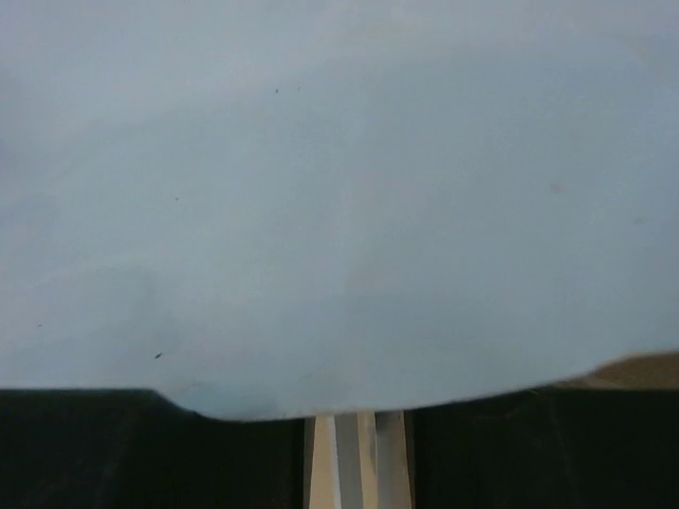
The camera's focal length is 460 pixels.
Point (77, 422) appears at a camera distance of 34 mm.
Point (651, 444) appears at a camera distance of 31 mm.
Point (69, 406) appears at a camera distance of 35 mm.
